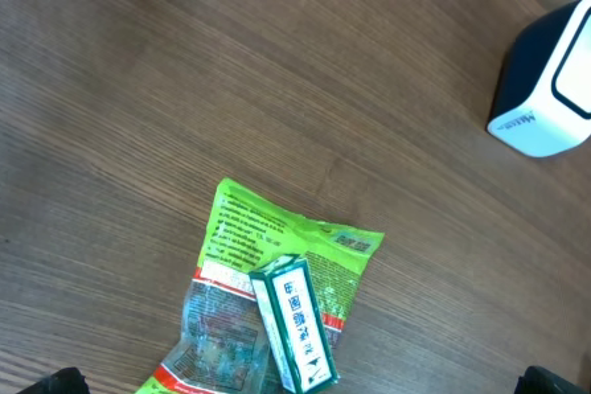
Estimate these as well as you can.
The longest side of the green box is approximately 9.7 centimetres.
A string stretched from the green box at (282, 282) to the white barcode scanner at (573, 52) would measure 32.7 centimetres.
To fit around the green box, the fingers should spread 3.7 centimetres.
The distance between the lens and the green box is 28.4 centimetres.
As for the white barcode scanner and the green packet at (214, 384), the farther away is the white barcode scanner.
